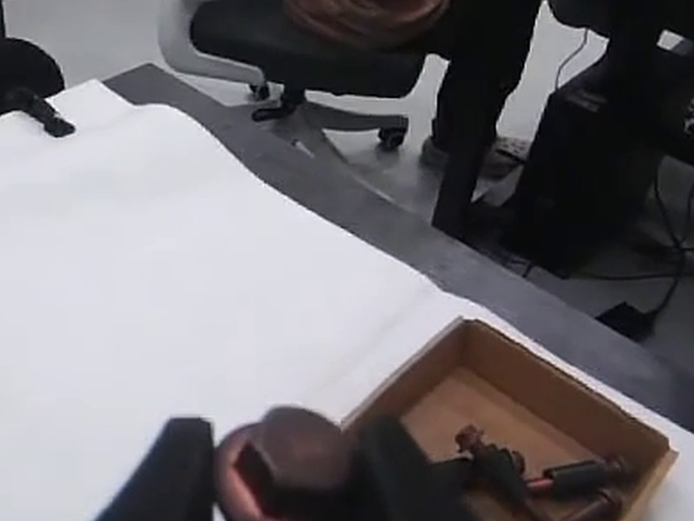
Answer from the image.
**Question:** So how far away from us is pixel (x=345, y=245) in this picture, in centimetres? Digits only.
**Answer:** 70.2

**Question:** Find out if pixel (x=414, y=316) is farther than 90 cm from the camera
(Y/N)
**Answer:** N.

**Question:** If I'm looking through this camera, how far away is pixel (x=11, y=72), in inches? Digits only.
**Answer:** 42.3

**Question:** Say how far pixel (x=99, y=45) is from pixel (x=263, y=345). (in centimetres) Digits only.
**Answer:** 189.4

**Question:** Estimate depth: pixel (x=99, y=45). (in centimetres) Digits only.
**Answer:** 228.7

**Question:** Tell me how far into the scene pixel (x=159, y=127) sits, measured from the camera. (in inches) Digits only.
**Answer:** 31.0

